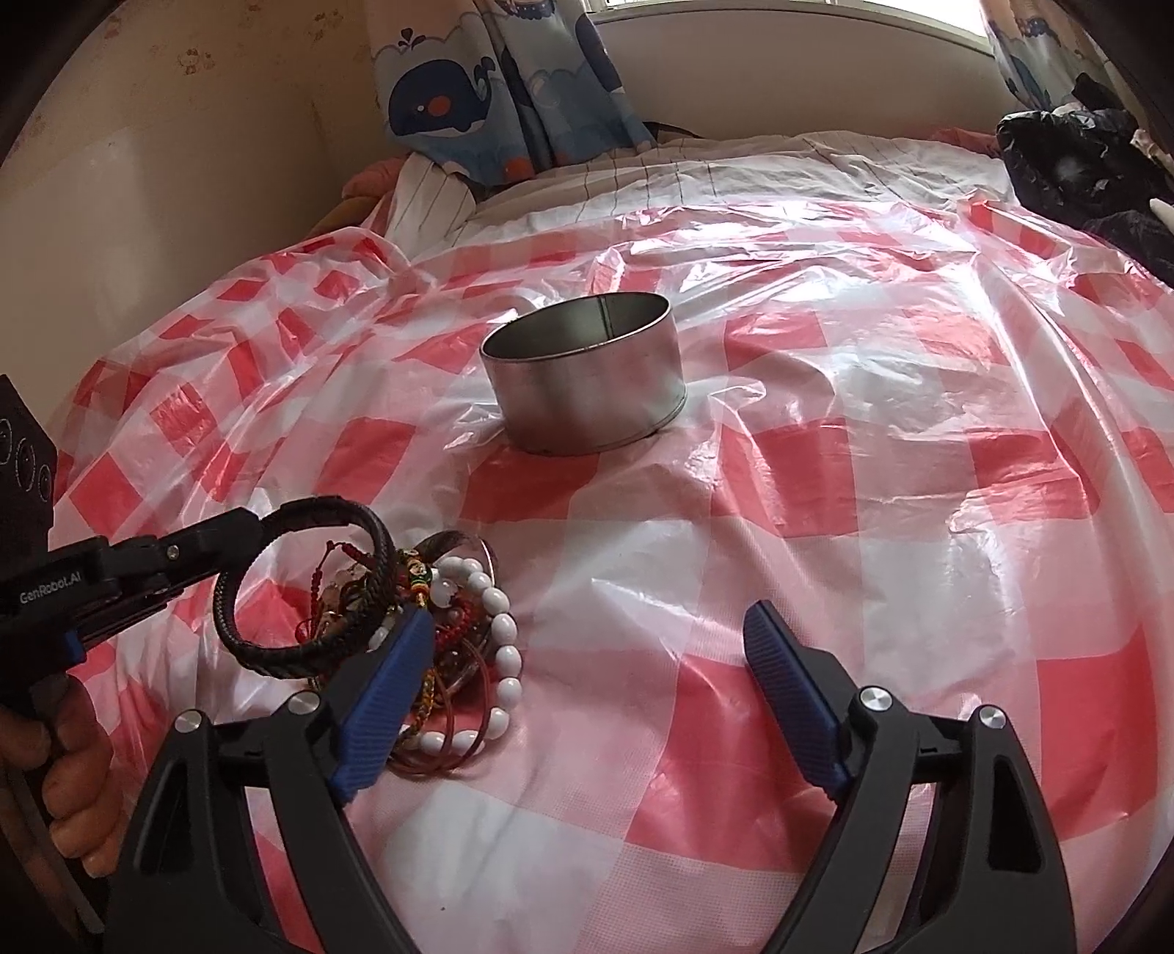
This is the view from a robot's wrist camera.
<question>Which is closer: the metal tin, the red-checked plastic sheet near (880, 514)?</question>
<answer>The red-checked plastic sheet.</answer>
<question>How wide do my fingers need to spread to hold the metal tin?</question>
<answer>About 8.9 cm.</answer>
